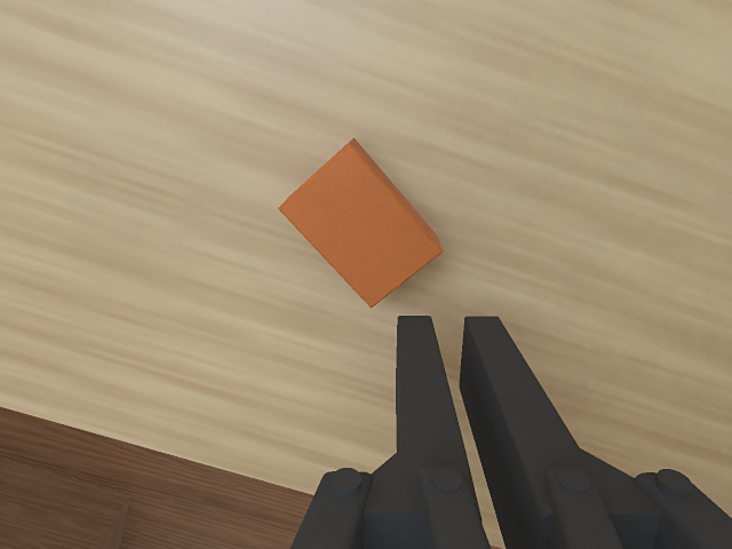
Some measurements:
The distance separating the block from the fingertips is 1.6 inches.
The distance separating the point at (249, 265) from the fingertips is 2.6 inches.
The distance separating the point at (514, 49) from the fingertips is 3.3 inches.
The distance separating the point at (530, 206) from the fingertips is 2.0 inches.
